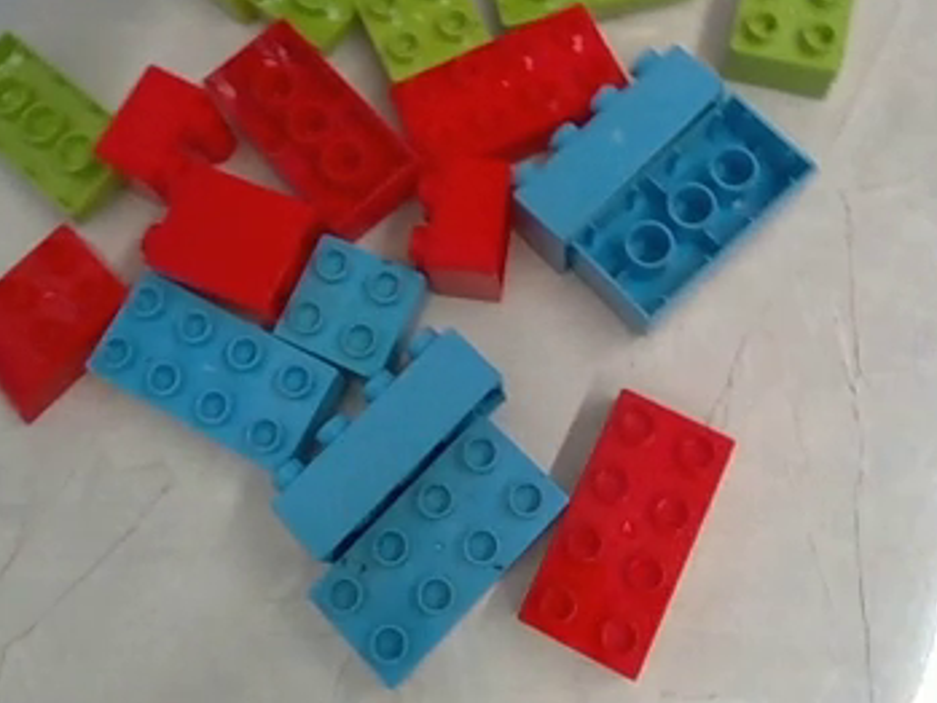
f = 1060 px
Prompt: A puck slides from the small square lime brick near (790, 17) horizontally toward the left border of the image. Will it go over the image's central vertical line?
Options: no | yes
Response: yes

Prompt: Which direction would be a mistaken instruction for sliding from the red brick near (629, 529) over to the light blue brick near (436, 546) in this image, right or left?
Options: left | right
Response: right

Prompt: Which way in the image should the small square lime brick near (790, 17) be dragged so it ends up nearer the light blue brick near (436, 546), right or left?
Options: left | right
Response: left

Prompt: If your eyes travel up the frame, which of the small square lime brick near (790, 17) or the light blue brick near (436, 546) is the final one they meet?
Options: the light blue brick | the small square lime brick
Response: the small square lime brick

